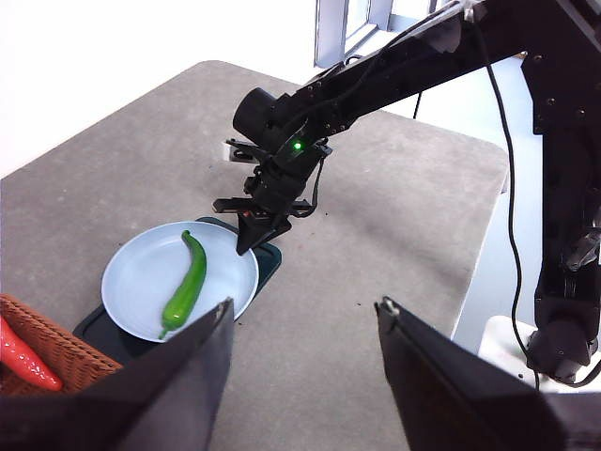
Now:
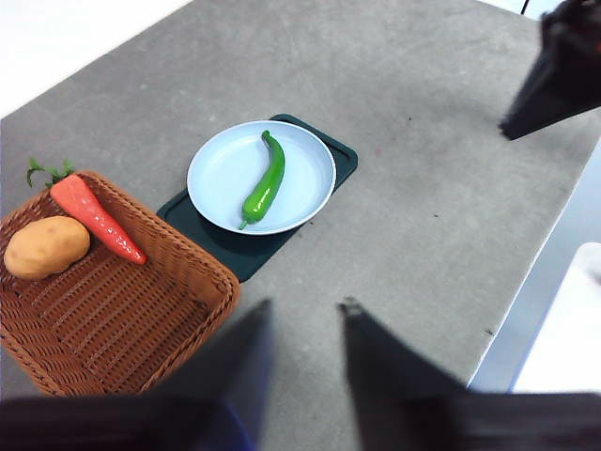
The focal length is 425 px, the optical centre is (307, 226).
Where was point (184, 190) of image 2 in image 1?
[102, 302]
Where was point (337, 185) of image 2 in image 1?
[263, 282]
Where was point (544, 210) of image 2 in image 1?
[452, 290]
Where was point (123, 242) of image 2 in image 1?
[36, 368]
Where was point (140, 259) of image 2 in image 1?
[55, 385]
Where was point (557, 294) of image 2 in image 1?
hidden
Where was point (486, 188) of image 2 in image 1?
[401, 273]
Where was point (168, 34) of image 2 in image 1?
[87, 146]
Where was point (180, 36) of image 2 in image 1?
[100, 147]
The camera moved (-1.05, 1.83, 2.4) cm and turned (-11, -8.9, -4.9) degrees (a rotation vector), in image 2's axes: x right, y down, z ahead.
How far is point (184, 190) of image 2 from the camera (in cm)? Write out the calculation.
In image 1: (102, 302)
Lens distortion: small
Corrected for the turn = (102, 302) rotated by (11, 8.9, 4.9) degrees = (178, 204)
Parallax in y = 204 - 190 = 14 px
Pixels from centre = 204 - 226 = -22 px
Depth = (focal length * move down - pixels from centre * move ahead) / parallax = (425 * 1.83 - (-22) * 2.4) / 14 = (777.75 - (-52.8)) / 14 = 830.55 / 14 = 59.3 cm
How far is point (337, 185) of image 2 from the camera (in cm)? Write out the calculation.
In image 1: (263, 282)
Lens distortion: small
Corrected for the turn = (263, 282) rotated by (11, 8.9, 4.9) degrees = (328, 199)
Parallax in y = 199 - 185 = 14 px
Pixels from centre = 199 - 226 = -27 px
Depth = (focal length * move down - pixels from centre * move ahead) / parallax = (425 * 1.83 - (-27) * 2.4) / 14 = (777.75 - (-64.8)) / 14 = 842.55 / 14 = 60.2 cm
